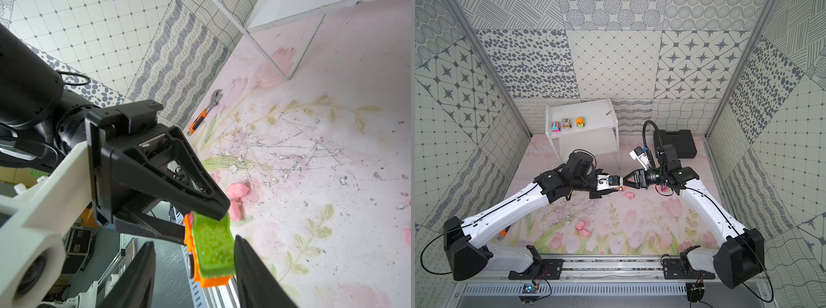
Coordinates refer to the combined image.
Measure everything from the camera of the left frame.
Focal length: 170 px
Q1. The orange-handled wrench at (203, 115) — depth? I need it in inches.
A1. 25.4in.

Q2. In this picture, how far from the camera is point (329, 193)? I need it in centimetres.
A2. 29.6cm.

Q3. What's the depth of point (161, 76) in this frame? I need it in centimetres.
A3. 64.5cm.

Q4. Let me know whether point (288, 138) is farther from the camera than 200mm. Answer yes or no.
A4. Yes.

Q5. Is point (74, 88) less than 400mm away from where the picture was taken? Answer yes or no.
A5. No.

